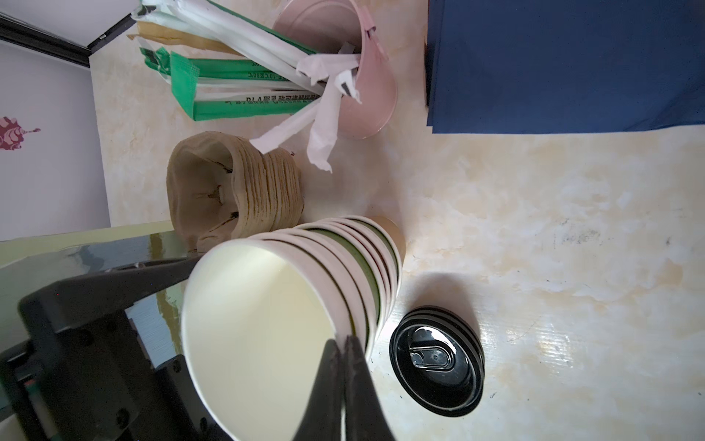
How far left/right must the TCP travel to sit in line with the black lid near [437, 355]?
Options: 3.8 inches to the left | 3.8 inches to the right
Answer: 3.8 inches to the right
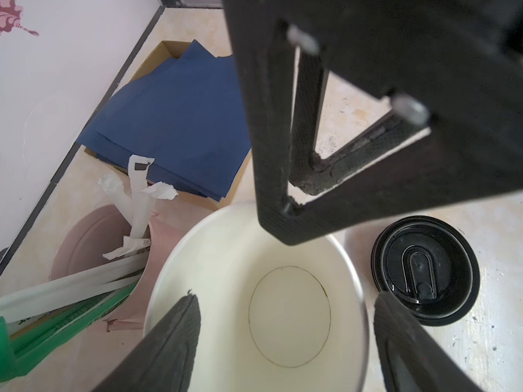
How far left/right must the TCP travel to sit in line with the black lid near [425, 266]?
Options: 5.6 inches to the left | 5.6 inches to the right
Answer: 5.6 inches to the right
